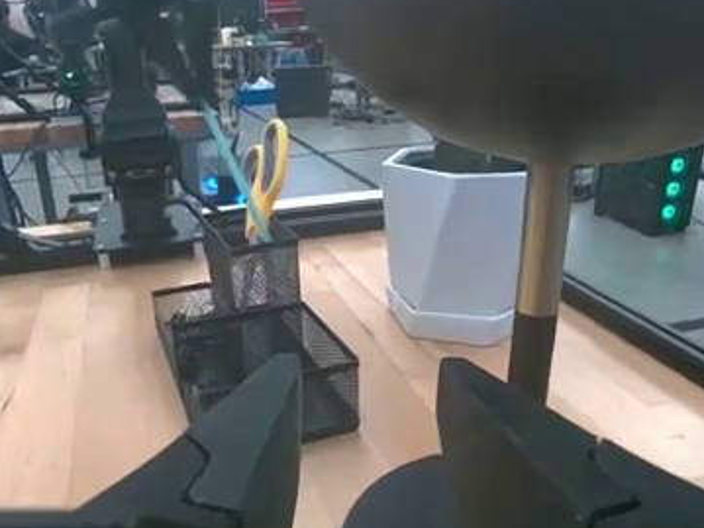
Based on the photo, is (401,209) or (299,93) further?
(299,93)

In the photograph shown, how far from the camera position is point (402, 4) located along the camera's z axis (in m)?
0.163

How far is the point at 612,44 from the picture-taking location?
0.153 metres

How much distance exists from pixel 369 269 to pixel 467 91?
0.533 metres

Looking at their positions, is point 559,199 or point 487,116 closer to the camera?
point 487,116

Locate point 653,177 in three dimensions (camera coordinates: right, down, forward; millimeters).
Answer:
(1557, -443, 3397)

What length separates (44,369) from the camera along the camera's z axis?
49.5cm

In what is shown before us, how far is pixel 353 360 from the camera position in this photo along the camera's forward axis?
1.346 feet

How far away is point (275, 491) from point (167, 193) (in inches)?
27.06

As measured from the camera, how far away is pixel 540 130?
0.187m

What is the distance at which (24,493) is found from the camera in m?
0.356

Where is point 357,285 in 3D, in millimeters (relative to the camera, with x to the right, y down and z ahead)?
(5, 23, 666)

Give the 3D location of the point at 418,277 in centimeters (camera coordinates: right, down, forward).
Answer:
(5.5, 1.2, 53.5)

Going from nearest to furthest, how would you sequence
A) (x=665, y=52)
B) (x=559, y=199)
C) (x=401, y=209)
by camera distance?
(x=665, y=52) → (x=559, y=199) → (x=401, y=209)

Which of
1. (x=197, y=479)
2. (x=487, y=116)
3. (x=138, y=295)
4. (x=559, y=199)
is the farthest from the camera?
(x=138, y=295)

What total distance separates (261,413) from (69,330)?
547mm

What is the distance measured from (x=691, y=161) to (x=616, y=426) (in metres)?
3.307

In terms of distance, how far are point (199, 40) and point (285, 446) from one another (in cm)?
46.6

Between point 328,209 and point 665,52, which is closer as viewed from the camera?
point 665,52

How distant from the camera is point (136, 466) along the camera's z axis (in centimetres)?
38.4

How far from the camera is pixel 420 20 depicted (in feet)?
0.536

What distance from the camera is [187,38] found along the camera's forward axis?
1.618 feet

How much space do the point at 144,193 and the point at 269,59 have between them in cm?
377.4
